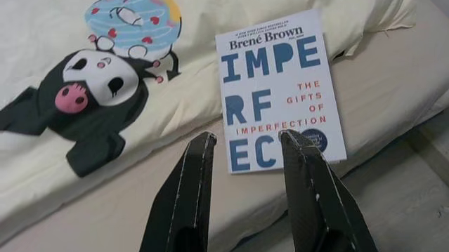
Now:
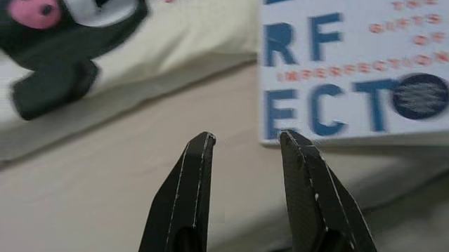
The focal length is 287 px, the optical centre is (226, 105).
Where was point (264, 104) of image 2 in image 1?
[230, 148]
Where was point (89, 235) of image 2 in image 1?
[132, 242]
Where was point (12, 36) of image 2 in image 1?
[57, 119]
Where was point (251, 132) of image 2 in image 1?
[223, 166]
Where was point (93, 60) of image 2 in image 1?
[119, 133]
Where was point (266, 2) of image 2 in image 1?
[225, 81]
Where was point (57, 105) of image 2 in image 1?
[100, 165]
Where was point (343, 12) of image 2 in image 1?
[271, 89]
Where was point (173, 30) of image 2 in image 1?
[168, 107]
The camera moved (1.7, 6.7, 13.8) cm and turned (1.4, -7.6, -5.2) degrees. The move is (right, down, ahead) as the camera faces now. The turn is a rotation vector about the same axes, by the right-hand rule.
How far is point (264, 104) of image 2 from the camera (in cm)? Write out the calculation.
Match in image 1: (230, 148)
Lens distortion: small
Without the rotation = (230, 148) rotated by (-1.4, 7.6, 5.2) degrees = (264, 158)
Disparity in y = 158 - 104 = 54 px
Pixels from centre = 158 - 105 = 53 px
Depth = (focal length * move down - pixels from centre * move ahead) / disparity = (287 * 6.7 - 53 * 13.8) / 54 = (1922.9 - 731.4) / 54 = 1191.5 / 54 = 22.1 cm
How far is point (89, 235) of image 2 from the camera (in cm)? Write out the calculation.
Match in image 1: (132, 242)
Lens distortion: small
Without the rotation = (132, 242) rotated by (-1.4, 7.6, 5.2) degrees = (160, 238)
Disparity in x = 160 - 89 = 71 px
Pixels from centre = 160 - 226 = -66 px
Depth = (focal length * move right - pixels from centre * move ahead) / disparity = (287 * 1.7 - (-66) * 13.8) / 71 = (487.9 - (-910.8)) / 71 = 1398.7 / 71 = 19.7 cm
